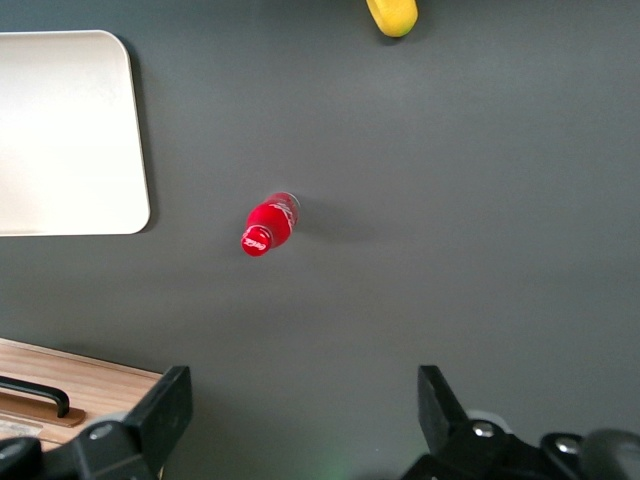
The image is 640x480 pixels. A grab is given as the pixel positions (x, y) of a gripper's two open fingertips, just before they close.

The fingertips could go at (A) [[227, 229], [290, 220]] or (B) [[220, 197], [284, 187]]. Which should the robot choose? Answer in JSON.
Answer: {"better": "A", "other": "misses"}

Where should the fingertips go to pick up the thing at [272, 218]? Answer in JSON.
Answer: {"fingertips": [[242, 214], [284, 245]]}

